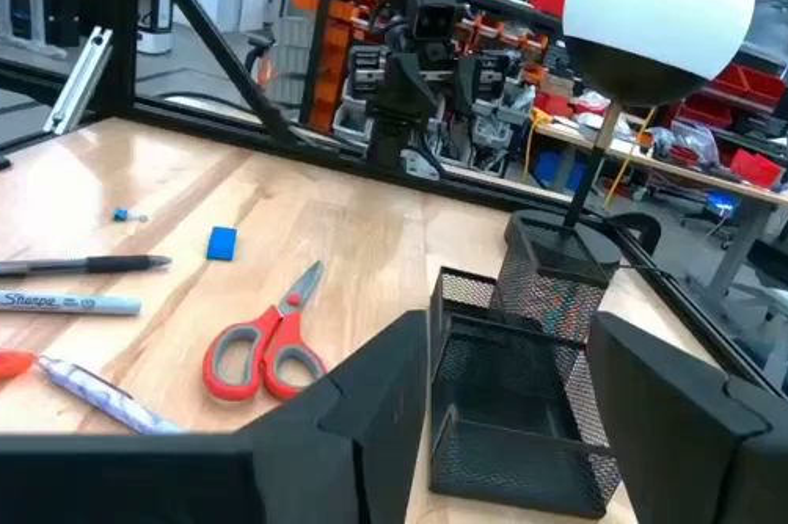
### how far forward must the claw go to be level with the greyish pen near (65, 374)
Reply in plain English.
To be level with the greyish pen near (65, 374), the gripper must still advance 5.1in.

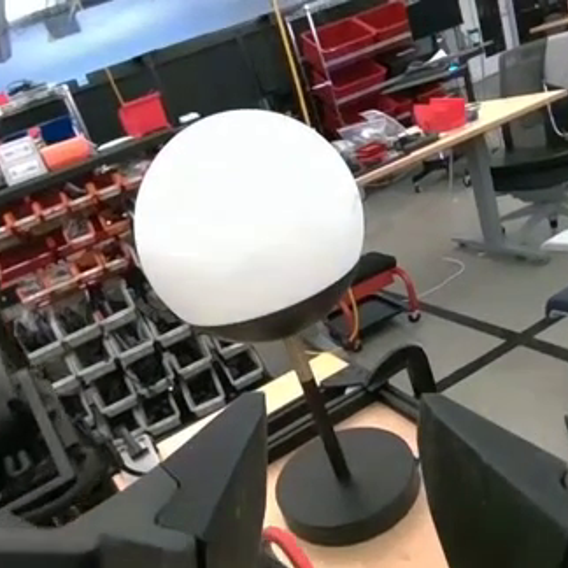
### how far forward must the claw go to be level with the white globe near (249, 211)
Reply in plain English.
To be level with the white globe near (249, 211), the gripper must still advance 13.1in.

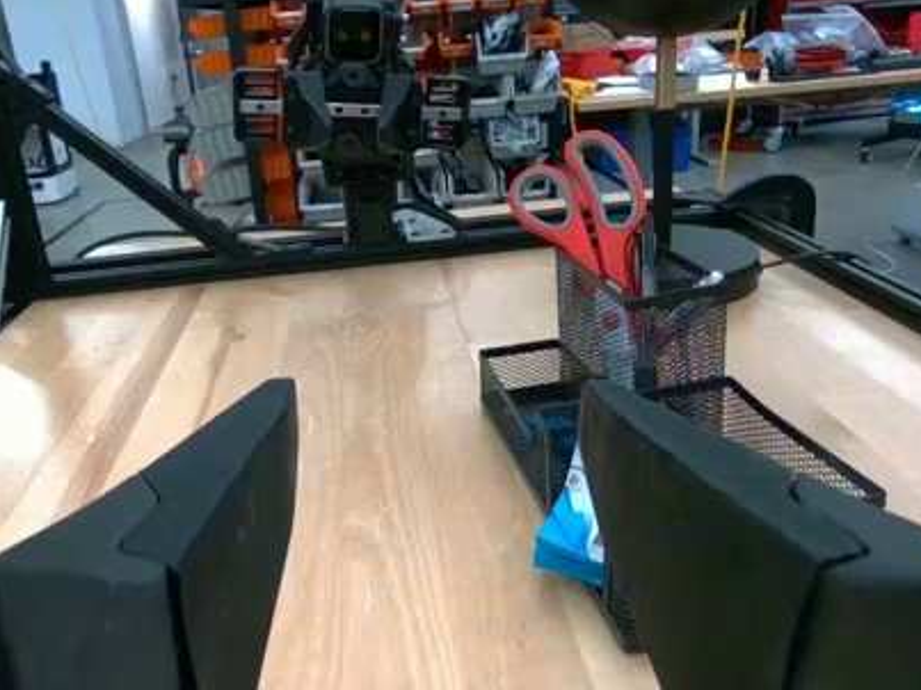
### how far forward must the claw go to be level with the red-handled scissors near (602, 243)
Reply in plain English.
To be level with the red-handled scissors near (602, 243), the gripper must still advance 12.3in.

